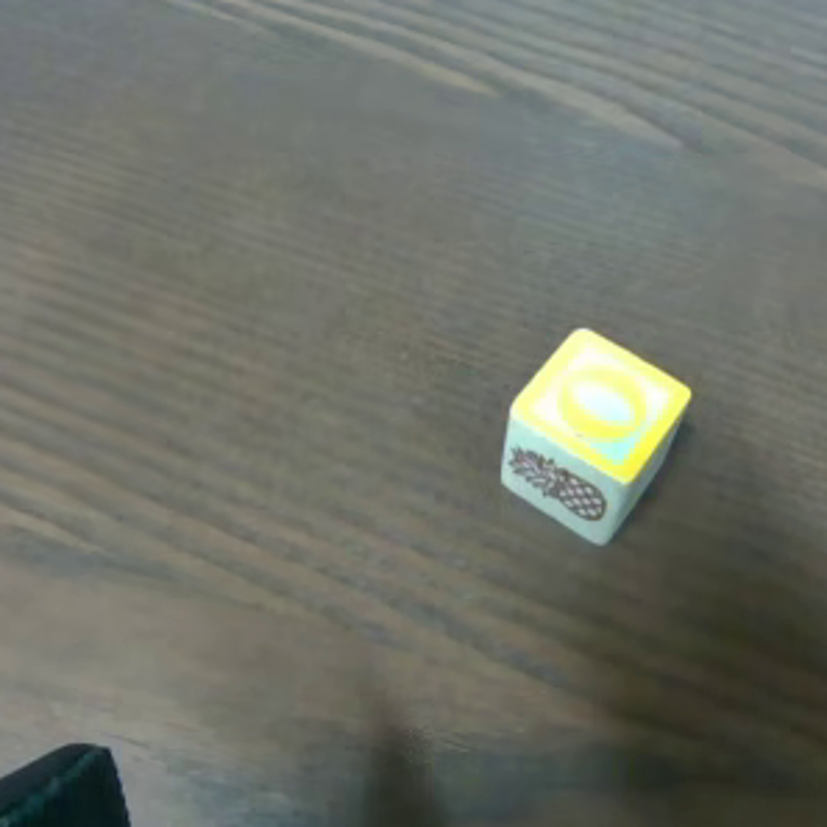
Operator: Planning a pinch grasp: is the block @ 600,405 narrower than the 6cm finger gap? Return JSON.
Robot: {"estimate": true}
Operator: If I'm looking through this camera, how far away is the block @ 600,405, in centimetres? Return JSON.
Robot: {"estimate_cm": 19.2}
